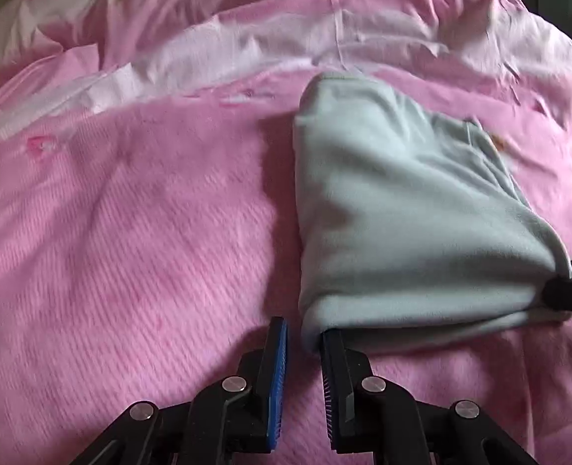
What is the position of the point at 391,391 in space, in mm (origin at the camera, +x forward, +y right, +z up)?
(70, 28, -42)

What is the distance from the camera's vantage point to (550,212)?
6.93 inches

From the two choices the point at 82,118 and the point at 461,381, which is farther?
the point at 82,118

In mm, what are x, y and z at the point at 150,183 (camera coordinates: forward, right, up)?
(167, -80, 29)

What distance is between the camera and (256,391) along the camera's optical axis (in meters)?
0.07

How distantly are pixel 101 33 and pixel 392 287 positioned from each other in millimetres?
572

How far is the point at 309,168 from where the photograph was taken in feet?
0.50

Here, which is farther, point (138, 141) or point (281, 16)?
point (281, 16)

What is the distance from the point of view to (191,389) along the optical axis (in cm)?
9.2

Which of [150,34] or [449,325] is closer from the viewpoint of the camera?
[449,325]

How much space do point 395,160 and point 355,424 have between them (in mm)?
123

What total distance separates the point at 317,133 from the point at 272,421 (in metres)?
0.14

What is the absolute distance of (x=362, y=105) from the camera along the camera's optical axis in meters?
0.18

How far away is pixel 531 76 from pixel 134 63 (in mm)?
530

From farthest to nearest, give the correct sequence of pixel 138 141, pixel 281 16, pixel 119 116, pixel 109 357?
pixel 281 16
pixel 119 116
pixel 138 141
pixel 109 357

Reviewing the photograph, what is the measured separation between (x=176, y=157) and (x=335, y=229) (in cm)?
11.8

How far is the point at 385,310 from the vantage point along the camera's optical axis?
0.364 feet

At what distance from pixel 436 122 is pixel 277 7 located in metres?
0.27

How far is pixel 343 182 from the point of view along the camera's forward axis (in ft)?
0.46

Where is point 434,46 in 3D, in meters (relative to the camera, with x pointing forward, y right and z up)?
(0.306, 0.184, 0.243)

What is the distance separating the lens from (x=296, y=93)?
25.7 centimetres

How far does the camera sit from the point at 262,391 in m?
0.07

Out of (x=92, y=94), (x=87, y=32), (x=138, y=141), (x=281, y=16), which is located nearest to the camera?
(x=138, y=141)
